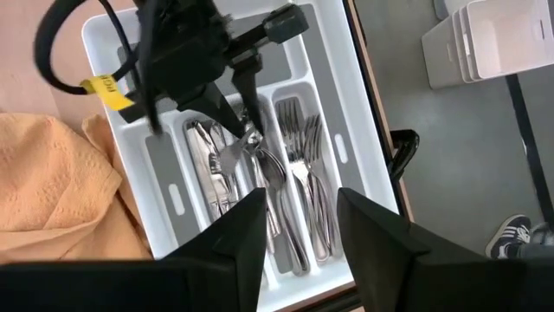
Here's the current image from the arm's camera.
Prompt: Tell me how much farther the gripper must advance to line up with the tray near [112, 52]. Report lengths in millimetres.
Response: 275

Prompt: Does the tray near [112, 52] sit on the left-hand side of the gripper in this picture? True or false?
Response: true

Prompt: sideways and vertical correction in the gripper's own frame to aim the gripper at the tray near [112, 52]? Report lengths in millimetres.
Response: left 211; up 55

